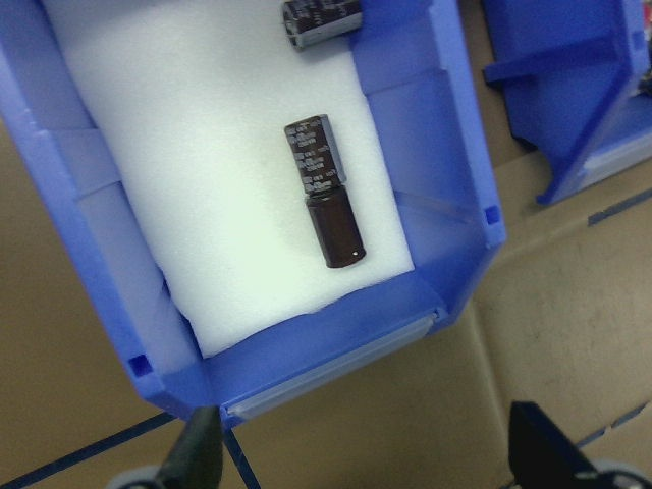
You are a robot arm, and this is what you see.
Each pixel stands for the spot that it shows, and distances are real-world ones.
spatial distance the spot at pixel column 80, row 32 to the spot at pixel column 121, row 459: 30.6 centimeters
camera depth of the spot at pixel column 281, row 207: 33.0 centimeters
viewer distance to the spot at pixel column 68, row 349: 33.8 centimeters
dist the spot at pixel column 68, row 349 to the spot at pixel column 281, row 207: 18.5 centimeters
the spot at pixel column 19, row 286 depth (from camera): 32.1 centimeters
sensor-to-spot at pixel column 130, row 388 distance: 35.6 centimeters
